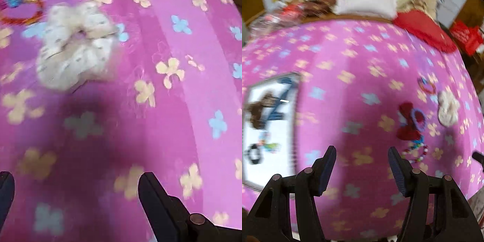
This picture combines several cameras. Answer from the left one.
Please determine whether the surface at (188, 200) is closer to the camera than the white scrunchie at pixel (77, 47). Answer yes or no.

No.

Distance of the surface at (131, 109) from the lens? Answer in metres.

The camera is 0.277 m from the surface at (131, 109).

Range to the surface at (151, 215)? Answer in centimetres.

9.6 cm from the camera.

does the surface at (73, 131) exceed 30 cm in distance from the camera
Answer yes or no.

No.

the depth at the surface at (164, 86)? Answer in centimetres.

About 29.5 cm from the camera.

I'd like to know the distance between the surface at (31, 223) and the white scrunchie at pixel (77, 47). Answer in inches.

I'd say 8.6 in.

